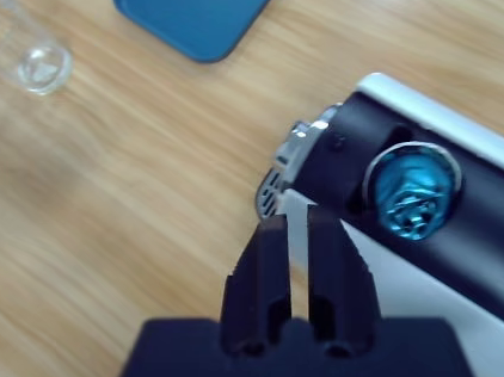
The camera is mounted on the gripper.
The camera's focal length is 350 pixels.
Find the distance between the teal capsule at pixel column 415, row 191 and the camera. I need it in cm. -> 12.8 cm
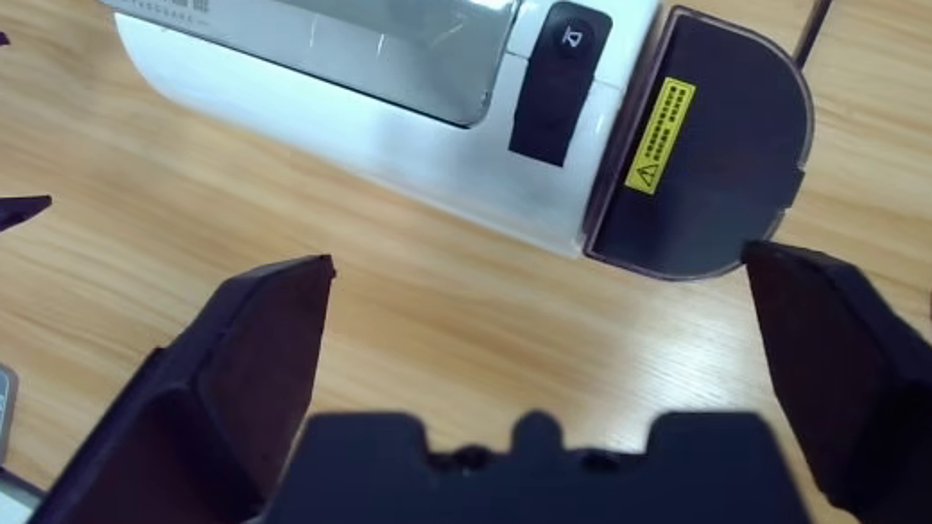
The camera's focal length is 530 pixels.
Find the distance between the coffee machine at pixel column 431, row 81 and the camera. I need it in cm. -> 17.4 cm
